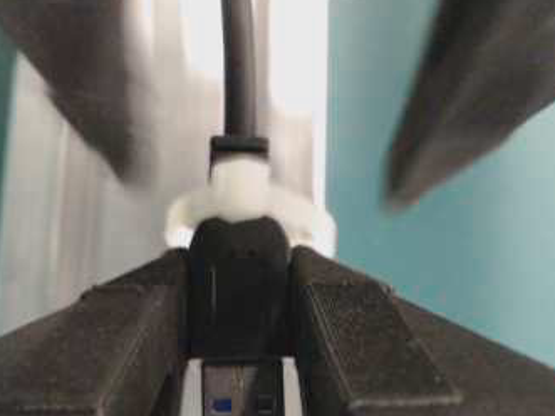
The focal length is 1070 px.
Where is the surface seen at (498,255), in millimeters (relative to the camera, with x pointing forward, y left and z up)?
(223, -46, -10)

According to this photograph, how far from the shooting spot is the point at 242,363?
0.511 feet

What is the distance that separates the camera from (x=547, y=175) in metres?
0.228

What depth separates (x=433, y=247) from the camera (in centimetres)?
22.3

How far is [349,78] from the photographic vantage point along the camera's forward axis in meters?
0.233

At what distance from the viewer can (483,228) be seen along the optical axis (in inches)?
8.84

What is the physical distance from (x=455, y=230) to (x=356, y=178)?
0.077 ft

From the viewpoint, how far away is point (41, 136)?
0.204m

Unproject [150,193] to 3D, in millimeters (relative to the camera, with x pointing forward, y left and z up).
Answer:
(204, 24, 3)

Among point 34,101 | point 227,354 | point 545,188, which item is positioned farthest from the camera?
point 545,188

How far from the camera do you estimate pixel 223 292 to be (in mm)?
157

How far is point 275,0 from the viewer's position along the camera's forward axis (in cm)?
21.9

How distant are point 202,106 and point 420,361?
0.120 metres

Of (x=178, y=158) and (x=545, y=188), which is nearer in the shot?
(x=178, y=158)

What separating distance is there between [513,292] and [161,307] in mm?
116

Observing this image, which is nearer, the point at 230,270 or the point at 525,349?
the point at 230,270

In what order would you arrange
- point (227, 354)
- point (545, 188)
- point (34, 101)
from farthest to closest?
point (545, 188)
point (34, 101)
point (227, 354)

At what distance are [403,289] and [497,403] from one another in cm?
13.4

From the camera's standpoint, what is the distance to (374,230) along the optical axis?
22.3 cm

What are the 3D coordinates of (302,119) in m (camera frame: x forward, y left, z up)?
(0.213, -0.005, 0.017)

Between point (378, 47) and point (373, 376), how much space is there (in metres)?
0.150

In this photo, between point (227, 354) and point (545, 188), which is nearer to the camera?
point (227, 354)
